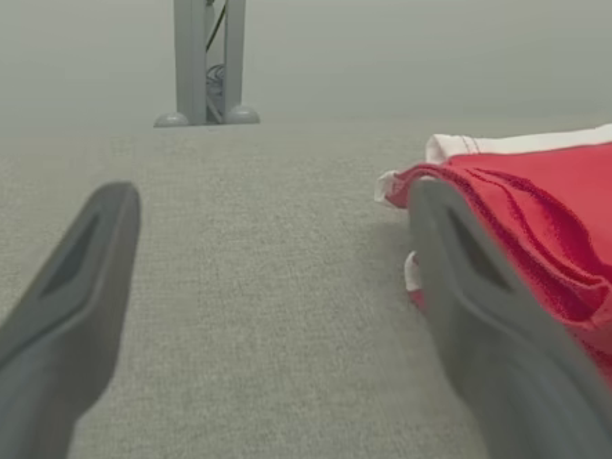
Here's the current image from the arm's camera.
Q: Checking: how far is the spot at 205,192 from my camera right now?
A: 36.4 centimeters
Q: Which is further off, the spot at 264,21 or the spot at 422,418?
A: the spot at 264,21
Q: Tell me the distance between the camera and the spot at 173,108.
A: 74.0 centimeters
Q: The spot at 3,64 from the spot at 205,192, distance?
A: 42.7 centimeters
